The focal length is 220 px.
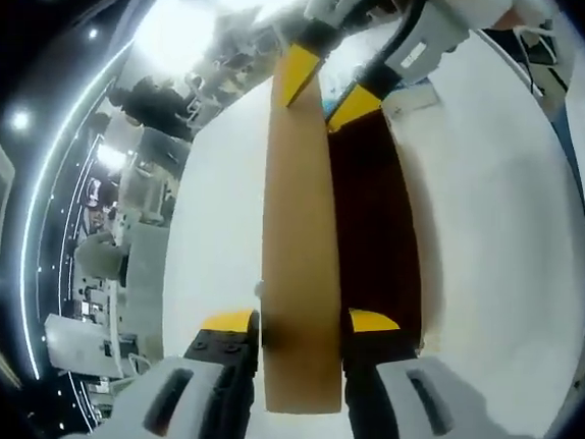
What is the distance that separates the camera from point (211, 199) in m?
0.632

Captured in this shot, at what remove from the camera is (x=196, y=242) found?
0.628 meters

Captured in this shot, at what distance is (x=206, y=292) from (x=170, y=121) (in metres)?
2.364

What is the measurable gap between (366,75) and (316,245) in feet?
0.350

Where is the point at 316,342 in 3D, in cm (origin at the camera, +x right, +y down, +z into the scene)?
(1.1, 5.9, 9.1)

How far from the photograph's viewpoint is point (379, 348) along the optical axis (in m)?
0.066

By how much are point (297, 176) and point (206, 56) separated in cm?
285.0

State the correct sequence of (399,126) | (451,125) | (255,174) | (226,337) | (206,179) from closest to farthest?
(226,337)
(451,125)
(399,126)
(255,174)
(206,179)

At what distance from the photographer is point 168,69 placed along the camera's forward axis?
202.9 cm

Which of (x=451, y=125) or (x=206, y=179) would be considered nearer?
(x=451, y=125)

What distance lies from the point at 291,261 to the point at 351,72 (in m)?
0.386

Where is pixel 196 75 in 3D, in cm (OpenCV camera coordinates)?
(-125.8, -185.9, 213.5)

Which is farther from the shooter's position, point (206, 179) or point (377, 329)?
point (206, 179)

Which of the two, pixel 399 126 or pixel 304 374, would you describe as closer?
pixel 304 374

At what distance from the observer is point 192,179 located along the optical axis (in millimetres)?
796

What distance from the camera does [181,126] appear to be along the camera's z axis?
2.163m

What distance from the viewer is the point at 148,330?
2.263ft

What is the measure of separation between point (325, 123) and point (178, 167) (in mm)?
2431

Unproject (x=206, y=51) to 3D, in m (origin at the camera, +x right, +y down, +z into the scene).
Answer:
(-1.041, -2.008, 1.840)

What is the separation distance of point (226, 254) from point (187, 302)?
260mm

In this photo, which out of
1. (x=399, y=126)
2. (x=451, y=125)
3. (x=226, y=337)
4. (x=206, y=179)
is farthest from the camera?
(x=206, y=179)

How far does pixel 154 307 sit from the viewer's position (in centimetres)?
74.5

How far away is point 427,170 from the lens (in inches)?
10.63
